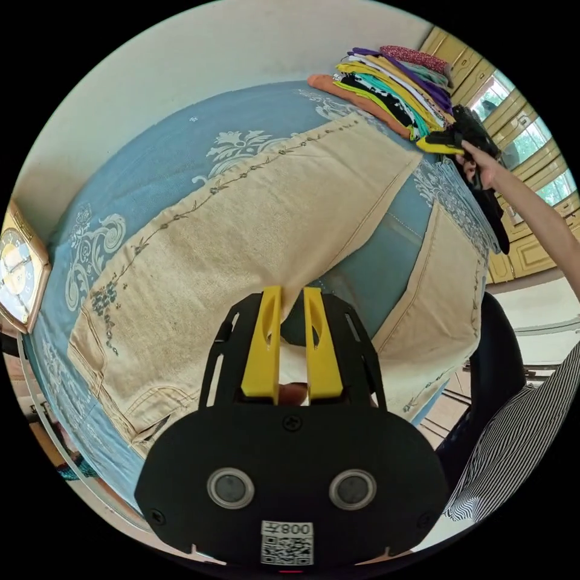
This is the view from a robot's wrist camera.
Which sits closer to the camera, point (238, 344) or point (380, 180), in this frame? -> Point (238, 344)
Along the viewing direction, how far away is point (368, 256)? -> About 21.8 centimetres
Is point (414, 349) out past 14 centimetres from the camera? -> Yes
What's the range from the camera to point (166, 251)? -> About 18.0 centimetres
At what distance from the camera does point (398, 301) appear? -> About 21.2 centimetres
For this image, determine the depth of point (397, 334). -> About 19.9 centimetres
